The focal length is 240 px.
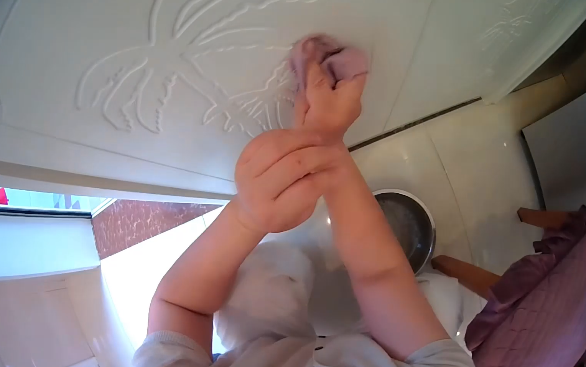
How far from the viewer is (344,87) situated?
20.5 centimetres

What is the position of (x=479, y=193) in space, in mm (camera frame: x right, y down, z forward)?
(602, 29, 587)

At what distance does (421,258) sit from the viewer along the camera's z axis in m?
0.531

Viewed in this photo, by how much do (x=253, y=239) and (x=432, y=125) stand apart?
0.667 meters

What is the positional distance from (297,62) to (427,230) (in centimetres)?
58.2

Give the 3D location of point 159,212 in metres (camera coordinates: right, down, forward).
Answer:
(-0.530, 0.111, 0.823)

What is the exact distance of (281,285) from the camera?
1.218 feet

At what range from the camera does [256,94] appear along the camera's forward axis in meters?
0.241

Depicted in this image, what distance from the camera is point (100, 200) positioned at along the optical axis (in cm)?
95.3

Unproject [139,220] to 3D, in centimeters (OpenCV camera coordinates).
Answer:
(-66.3, 15.8, 85.3)

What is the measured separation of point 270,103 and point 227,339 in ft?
1.245

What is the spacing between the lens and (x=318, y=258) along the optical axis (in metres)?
0.673

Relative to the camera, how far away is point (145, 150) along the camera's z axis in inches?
10.36

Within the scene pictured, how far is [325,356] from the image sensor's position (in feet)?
0.776

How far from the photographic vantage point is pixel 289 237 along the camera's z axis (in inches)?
22.73
